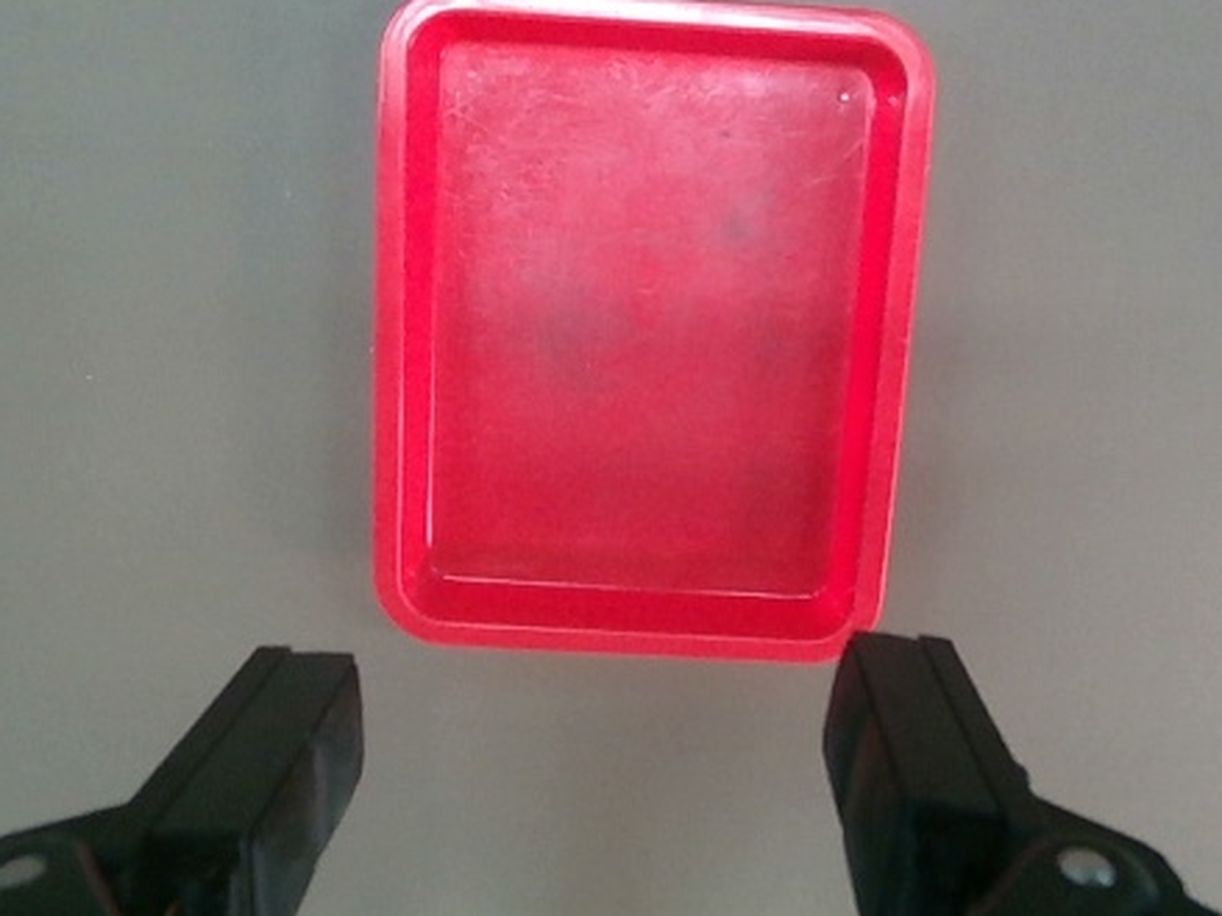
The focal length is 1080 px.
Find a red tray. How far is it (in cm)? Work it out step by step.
Location: (655, 204)
Edges: (623, 650), (662, 2)
Size in pixels = sqrt((662 - 623)**2 + (650 - 2)**2) = 649 px
Actual size ~ 33.0 cm
Distance from the camera = focal length * actual size / size in pixels = 1080 * 33.0 / 649 = 54.9 cm
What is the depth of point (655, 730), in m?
0.605
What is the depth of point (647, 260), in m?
0.556
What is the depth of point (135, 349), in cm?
56.4
